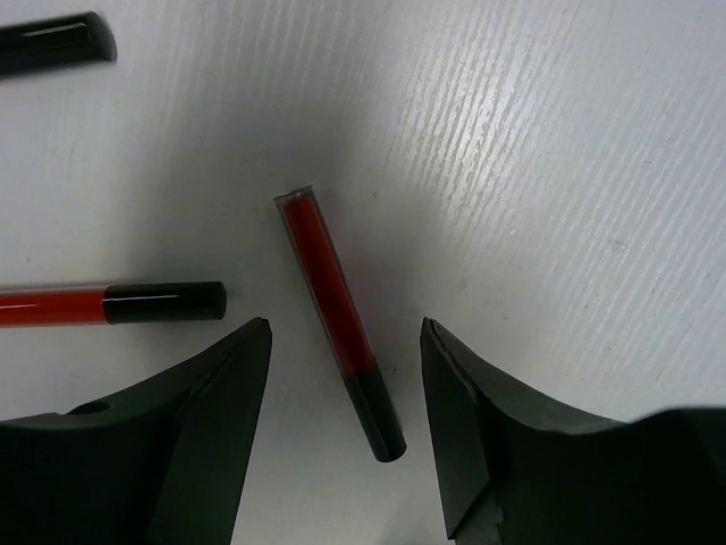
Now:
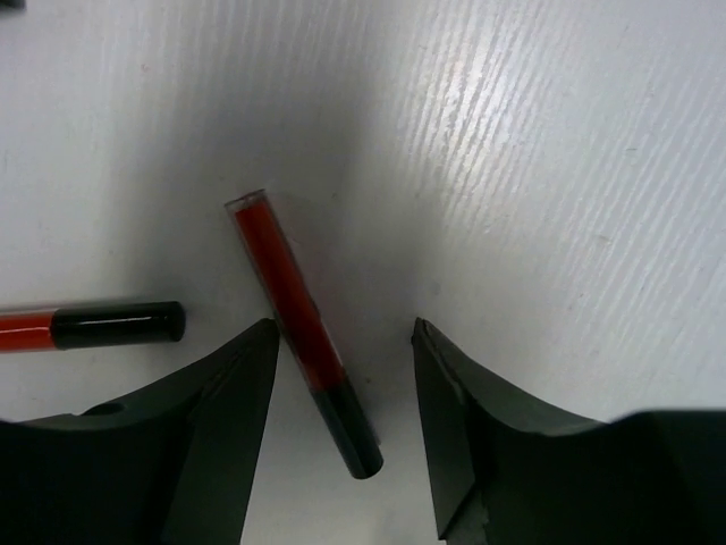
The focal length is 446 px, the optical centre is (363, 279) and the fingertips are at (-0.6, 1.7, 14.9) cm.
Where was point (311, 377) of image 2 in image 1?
[343, 363]
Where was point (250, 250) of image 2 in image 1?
[294, 240]
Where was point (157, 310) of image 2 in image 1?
[202, 288]
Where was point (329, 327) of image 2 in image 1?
[361, 315]
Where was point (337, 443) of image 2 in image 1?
[364, 427]
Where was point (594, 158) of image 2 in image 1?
[613, 169]
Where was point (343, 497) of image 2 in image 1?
[367, 479]
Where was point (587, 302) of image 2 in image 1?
[601, 301]
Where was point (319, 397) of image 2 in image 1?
[350, 382]
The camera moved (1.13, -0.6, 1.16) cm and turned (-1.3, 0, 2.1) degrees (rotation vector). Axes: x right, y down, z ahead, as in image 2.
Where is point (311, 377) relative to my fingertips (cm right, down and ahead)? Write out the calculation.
Same point in image 1: (343, 363)
Lens distortion: small
Without the rotation = (343, 363) rotated by (1.3, 0, -2.1) degrees = (346, 353)
Shift in x = 346 - 311 = 35 px
Pixels from centre = 346 - 363 = -17 px
Depth = (focal length · move right - pixels from centre · move ahead) / shift = (446 · 1.13 - (-17) · 1.16) / 35 = (503.98 - (-19.72)) / 35 = 523.7 / 35 = 15.0 cm
Right of the camera = (x - centre x) · depth / focal length = (311 - 363) · 15.0 / 446 = -1.7 cm
Down from the camera = (y - centre y) · depth / focal length = (377 - 279) · 15.0 / 446 = 3.3 cm
Offset = (right, down, depth) - fingertips = (-1.7, 3.3, 15.0) - (-0.6, 1.7, 14.9) = (-1.1, 1.6, 0.1) cm
Would the fingertips close on that exact spot? maybe
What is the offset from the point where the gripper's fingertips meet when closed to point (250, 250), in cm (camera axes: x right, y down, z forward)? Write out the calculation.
Same point in image 1: (294, 240)
Lens distortion: small
Without the rotation = (294, 240) rotated by (1.3, 0, -2.1) degrees = (292, 232)
Shift in x = 292 - 250 = 42 px
Pixels from centre = 292 - 363 = -71 px
Depth = (focal length · move right - pixels from centre · move ahead) / shift = (446 · 1.13 - (-71) · 1.16) / 42 = (503.98 - (-82.36)) / 42 = 586.34 / 42 = 14.0 cm
Right of the camera = (x - centre x) · depth / focal length = (250 - 363) · 14.0 / 446 = -3.5 cm
Down from the camera = (y - centre y) · depth / focal length = (250 - 279) · 14.0 / 446 = -0.9 cm
Offset = (right, down, depth) - fingertips = (-3.5, -0.9, 14.0) - (-0.6, 1.7, 14.9) = (-2.9, -2.6, -0.9) cm
Would the fingertips close on that exact spot? no
